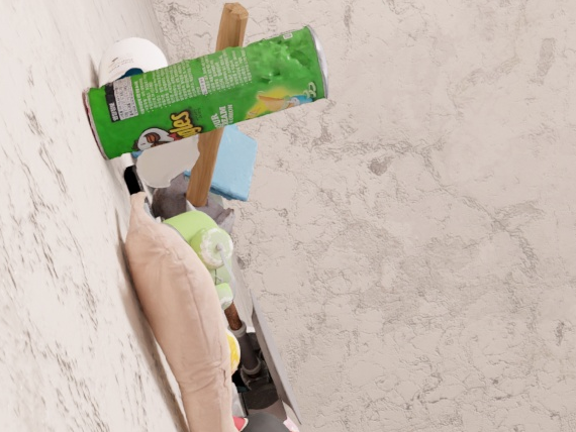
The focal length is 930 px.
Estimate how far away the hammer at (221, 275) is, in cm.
115.2
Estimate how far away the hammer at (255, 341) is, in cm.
110.2
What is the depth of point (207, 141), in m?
0.971
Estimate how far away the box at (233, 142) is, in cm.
118.9
